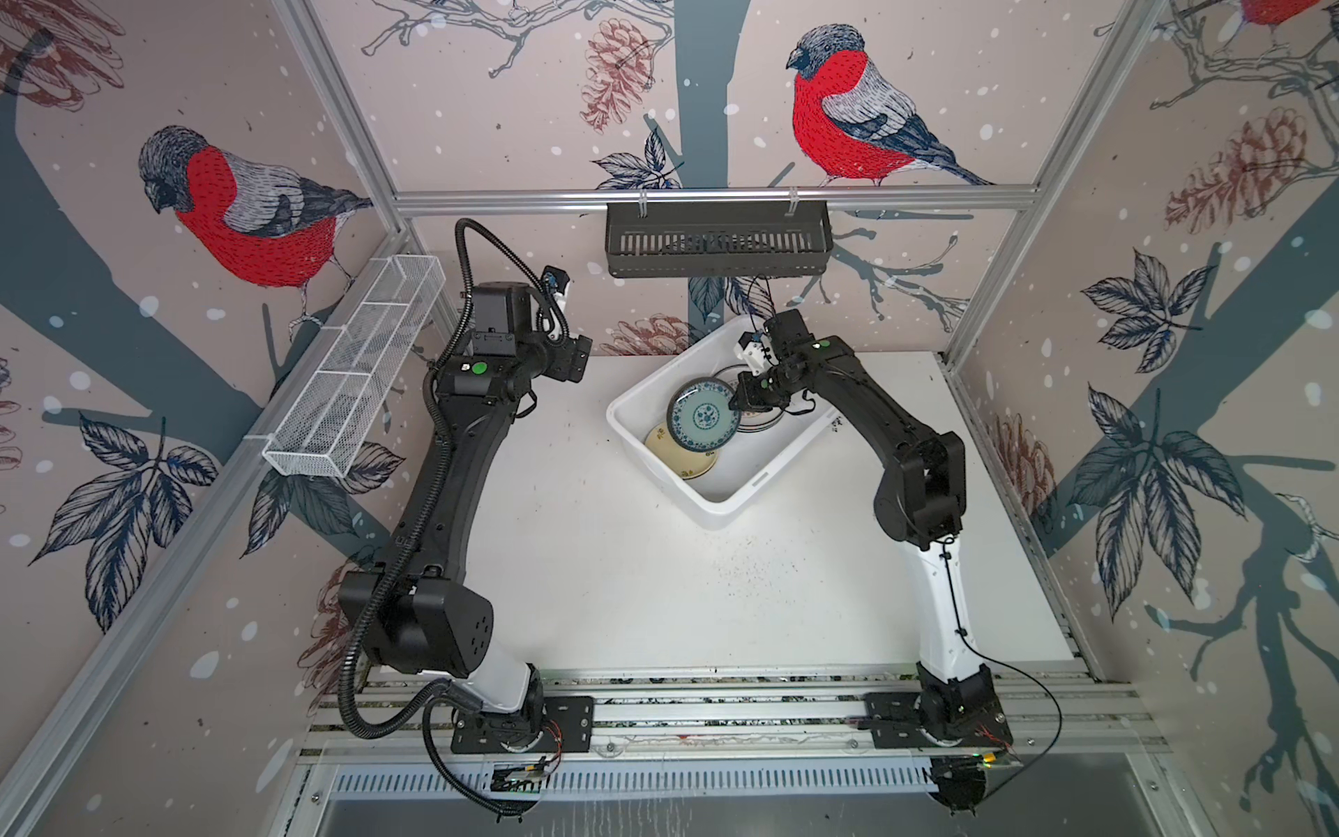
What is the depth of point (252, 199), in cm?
67.7
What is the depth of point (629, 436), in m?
0.917
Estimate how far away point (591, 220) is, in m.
1.003
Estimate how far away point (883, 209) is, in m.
0.994
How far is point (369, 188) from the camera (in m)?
0.906
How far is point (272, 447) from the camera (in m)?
0.646
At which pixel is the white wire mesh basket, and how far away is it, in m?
(330, 422), 0.725 m
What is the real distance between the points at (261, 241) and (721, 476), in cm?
81.6
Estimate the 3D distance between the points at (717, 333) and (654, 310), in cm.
18.2
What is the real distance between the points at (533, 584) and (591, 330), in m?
0.591
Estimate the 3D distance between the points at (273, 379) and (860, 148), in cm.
100.6
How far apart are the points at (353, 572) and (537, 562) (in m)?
0.512
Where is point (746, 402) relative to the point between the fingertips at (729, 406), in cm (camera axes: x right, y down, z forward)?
1.9, -0.8, -11.2
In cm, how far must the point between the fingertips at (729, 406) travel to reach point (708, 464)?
12.8
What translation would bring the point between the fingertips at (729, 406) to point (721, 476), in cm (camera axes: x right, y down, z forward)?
-1.4, 13.8, 3.4
